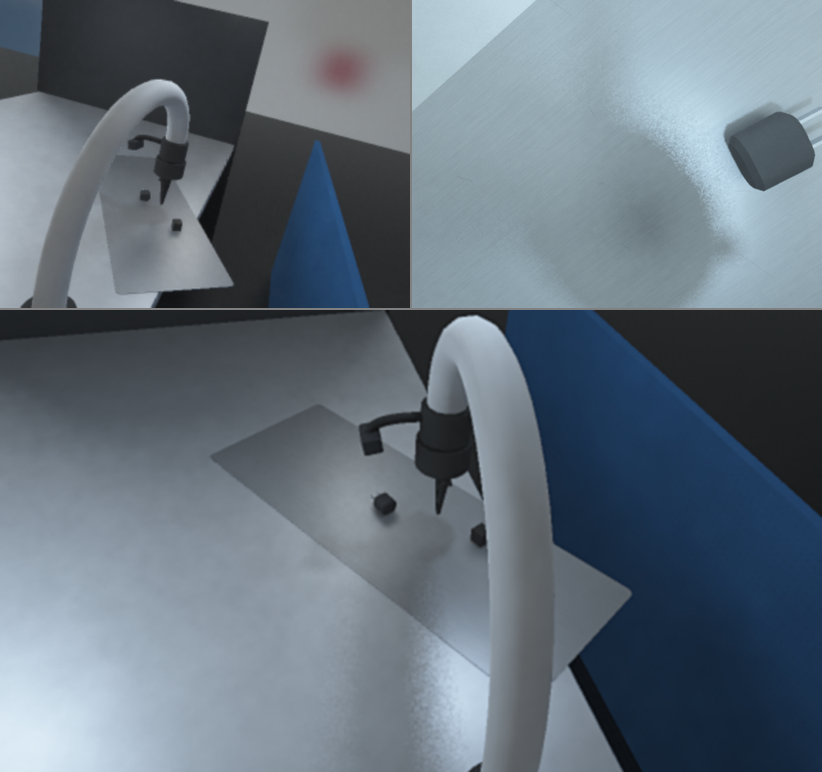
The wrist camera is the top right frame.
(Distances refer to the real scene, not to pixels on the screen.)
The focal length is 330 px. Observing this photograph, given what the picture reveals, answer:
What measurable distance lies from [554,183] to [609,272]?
57 mm

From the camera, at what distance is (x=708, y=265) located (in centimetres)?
17.3

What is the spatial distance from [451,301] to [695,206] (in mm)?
146

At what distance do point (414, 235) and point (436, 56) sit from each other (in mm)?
96

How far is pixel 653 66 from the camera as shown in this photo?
160 millimetres

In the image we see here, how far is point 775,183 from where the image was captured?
0.470 feet

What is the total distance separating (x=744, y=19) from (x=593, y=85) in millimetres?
78

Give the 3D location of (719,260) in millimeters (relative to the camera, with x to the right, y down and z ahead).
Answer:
(55, 57, 173)

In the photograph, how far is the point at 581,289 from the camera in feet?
0.589

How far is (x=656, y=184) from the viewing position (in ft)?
0.553

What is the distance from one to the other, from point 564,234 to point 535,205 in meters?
0.022

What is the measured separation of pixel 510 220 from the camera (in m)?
0.176

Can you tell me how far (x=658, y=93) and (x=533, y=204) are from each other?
8.7cm

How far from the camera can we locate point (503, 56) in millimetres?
163

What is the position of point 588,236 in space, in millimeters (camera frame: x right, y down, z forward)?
(-15, 44, 175)

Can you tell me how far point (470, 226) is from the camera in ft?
0.583

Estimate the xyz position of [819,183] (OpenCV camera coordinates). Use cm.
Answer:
(10.3, 1.5, 16.3)

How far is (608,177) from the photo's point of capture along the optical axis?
0.169 m
